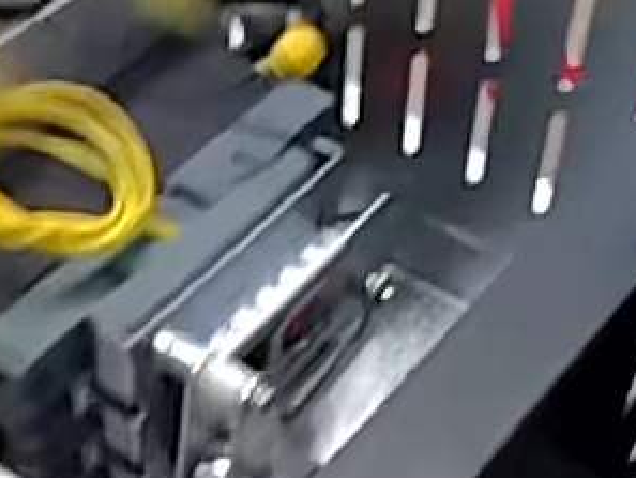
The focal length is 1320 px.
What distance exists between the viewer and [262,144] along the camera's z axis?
0.360 metres

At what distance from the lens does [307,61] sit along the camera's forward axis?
0.411 m

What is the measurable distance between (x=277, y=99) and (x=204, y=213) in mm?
48

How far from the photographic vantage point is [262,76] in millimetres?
393

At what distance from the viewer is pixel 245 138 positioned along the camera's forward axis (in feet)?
1.185

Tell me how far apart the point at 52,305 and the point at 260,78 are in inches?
4.23

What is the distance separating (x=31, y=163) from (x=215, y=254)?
0.057 m

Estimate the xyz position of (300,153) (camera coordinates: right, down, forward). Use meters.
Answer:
(-0.005, -0.023, 0.362)

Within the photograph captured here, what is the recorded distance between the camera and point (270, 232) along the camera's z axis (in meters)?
0.344

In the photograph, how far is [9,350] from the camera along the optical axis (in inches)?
12.19

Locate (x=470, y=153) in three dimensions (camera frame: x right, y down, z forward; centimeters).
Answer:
(5.0, -2.8, 44.6)

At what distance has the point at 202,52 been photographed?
1.293 feet

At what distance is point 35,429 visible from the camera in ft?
1.056

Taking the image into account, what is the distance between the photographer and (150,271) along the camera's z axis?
1.086 ft

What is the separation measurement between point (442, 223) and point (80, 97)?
0.549 feet

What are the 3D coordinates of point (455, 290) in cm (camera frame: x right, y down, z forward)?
(5.0, 1.9, 48.4)
